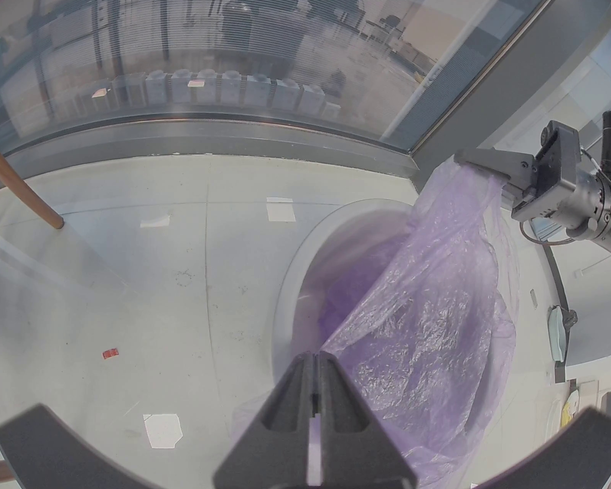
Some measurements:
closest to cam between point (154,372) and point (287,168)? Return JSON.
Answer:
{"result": "point (154,372)"}
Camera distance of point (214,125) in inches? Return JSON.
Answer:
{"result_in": 15.6}
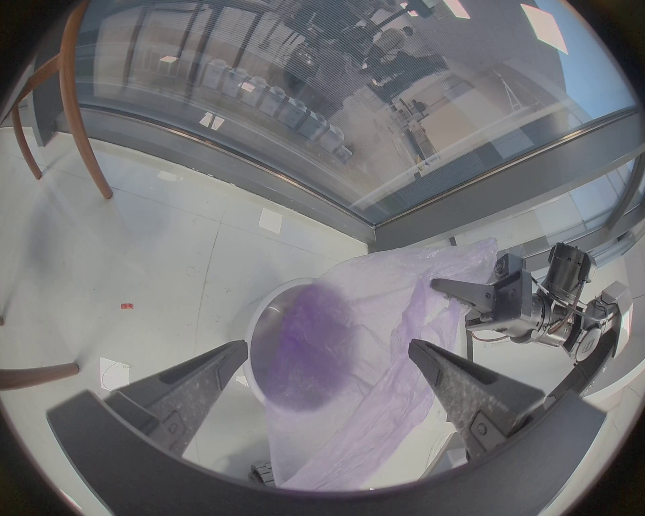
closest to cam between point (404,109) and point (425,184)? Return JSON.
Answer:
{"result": "point (404,109)"}
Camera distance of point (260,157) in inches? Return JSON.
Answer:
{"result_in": 19.6}
